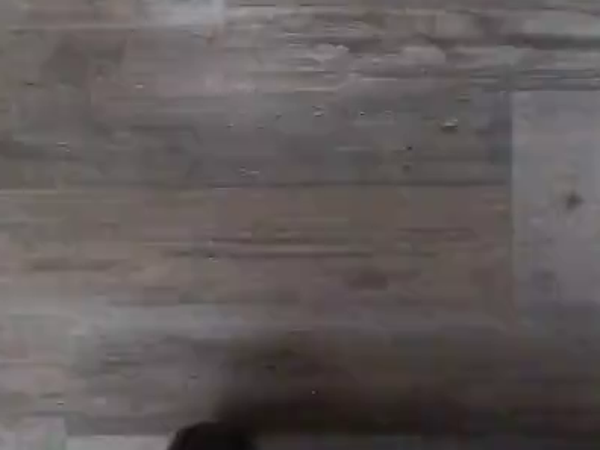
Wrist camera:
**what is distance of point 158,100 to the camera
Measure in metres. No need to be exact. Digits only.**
0.81

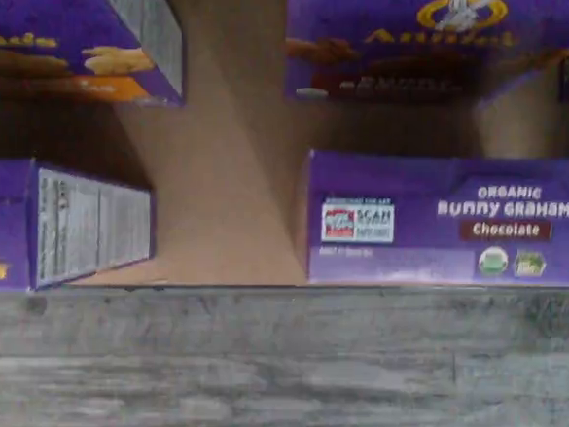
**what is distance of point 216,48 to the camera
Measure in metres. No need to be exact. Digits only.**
0.41

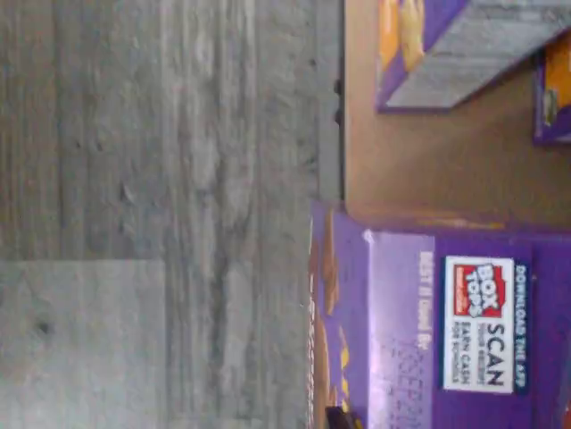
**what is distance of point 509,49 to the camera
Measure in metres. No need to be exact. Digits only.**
0.22

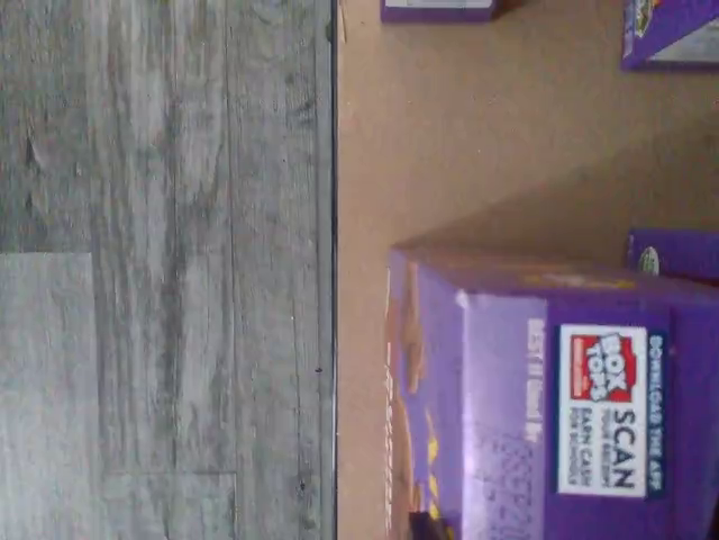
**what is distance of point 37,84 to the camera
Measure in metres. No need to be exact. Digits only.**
0.37

